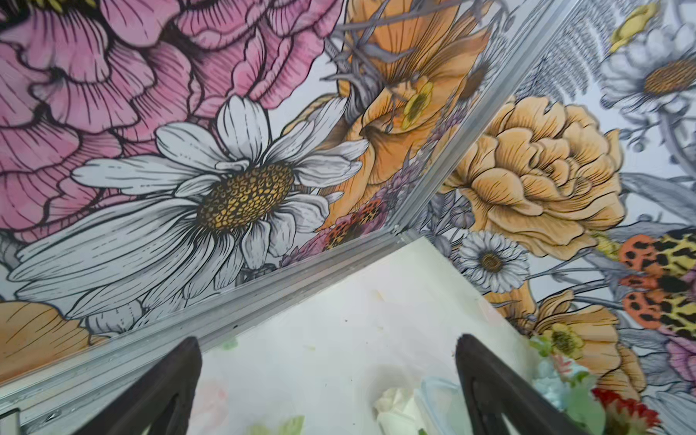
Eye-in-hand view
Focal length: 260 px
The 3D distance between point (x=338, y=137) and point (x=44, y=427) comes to 13.6in.
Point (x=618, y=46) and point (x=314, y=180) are 18.7in apart.
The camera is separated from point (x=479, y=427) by 3.6in.
